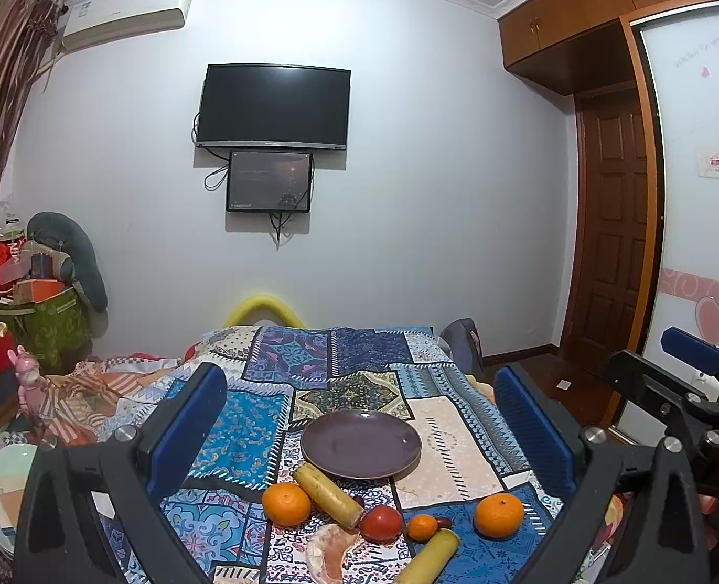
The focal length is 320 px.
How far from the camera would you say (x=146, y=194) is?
4.171ft

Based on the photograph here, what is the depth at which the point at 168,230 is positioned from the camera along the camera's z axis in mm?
1345

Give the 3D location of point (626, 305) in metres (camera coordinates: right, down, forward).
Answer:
(1.677, 0.115, 1.510)

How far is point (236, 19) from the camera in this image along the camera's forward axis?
1.145m

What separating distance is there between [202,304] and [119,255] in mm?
520

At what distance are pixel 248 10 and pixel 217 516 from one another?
2.005 metres

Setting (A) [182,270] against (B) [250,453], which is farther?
(A) [182,270]

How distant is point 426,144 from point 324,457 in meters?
1.593

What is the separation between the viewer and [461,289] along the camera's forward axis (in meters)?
1.839

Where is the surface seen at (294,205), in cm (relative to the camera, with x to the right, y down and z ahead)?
(-29.5, -39.2, 141.6)

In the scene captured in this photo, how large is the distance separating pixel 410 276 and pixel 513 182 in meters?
0.910

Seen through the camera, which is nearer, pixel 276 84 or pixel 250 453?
pixel 250 453

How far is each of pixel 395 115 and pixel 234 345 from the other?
138.7 centimetres

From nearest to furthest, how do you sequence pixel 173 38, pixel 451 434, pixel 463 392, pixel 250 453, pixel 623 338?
pixel 250 453, pixel 451 434, pixel 463 392, pixel 173 38, pixel 623 338

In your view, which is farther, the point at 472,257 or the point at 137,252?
the point at 472,257

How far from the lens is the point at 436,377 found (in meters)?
0.749

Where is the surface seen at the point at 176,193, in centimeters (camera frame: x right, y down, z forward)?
(-88.2, -46.2, 131.7)

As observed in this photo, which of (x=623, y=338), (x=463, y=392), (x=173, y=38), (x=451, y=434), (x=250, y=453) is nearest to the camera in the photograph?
(x=250, y=453)

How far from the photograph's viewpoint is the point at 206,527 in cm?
28.4

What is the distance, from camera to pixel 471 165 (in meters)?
1.677

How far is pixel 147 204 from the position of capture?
50.57 inches

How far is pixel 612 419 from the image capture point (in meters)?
1.054

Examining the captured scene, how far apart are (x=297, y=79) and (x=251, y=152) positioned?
0.428 meters
